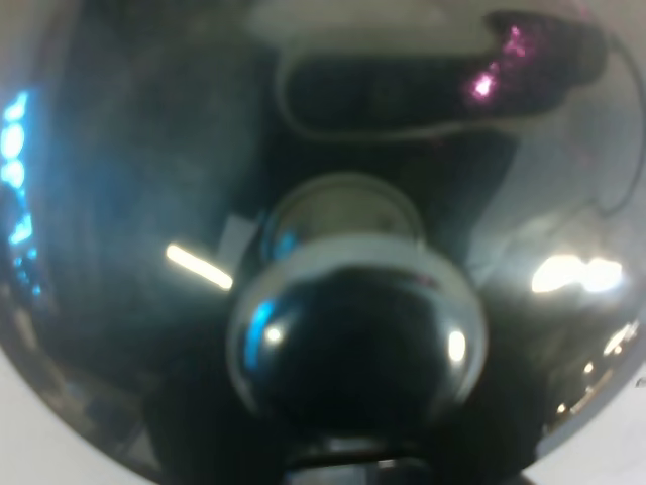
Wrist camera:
The distance between the lens and the point at column 609, row 425 is 20 cm.
The scene depth at the point at column 13, row 406 is 18 cm.
Measured from the camera, the point at column 49, row 469 is 19 cm away.
Relative to the camera, the point at column 35, row 420 sits at a depth of 18 cm.
The camera is separated from the point at column 598, row 447 by 20 cm.
The distance from the point at column 609, row 425 to the point at column 49, row 469 is 17 cm.
